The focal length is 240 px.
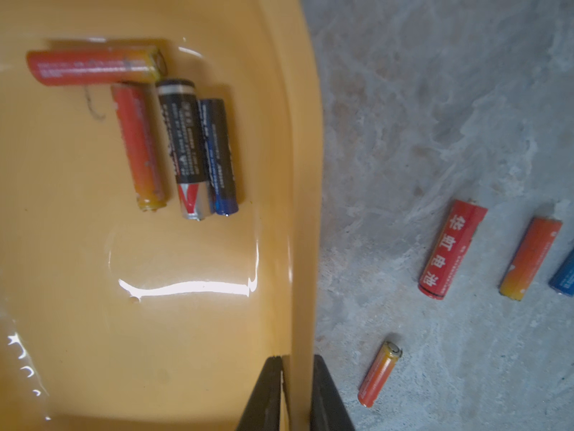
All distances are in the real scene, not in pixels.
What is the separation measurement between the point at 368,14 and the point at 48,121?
138mm

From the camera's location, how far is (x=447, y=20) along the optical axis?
0.101 meters

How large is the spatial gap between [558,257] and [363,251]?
11.6 cm

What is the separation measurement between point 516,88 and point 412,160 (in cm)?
5.2

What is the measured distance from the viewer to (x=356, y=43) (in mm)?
103

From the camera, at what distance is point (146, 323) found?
0.134 meters

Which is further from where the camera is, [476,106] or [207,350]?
[207,350]

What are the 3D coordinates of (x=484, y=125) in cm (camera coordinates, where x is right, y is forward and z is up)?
(9.3, 11.3, 3.9)

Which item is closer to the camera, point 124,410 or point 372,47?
point 372,47

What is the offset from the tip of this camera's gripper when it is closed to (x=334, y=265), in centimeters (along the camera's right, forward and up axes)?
(2.3, 3.9, 3.0)

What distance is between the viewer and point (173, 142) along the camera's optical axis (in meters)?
0.102

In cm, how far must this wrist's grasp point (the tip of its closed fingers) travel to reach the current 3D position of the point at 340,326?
5.9

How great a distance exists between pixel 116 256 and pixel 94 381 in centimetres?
8.2

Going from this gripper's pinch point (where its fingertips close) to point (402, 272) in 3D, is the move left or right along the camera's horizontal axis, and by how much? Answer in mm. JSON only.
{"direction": "right", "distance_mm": 63}

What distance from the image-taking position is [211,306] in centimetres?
13.2

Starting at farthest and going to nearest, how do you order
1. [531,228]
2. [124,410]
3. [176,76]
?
[124,410]
[531,228]
[176,76]

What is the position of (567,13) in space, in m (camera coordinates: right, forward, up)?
(0.116, 0.102, 0.078)

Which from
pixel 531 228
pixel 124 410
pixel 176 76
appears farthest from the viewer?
pixel 124 410

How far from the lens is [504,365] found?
15.7 centimetres

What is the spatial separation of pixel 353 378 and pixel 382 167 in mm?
128

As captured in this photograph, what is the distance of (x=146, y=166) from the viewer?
106 mm

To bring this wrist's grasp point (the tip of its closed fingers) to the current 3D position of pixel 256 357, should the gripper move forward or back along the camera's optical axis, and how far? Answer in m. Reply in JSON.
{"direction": "forward", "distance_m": 0.048}

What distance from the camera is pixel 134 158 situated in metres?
0.105

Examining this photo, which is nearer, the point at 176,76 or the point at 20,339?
the point at 176,76

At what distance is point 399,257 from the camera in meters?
0.131

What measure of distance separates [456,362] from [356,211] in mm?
127

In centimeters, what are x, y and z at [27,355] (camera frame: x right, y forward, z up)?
(-14.7, 13.6, -7.4)
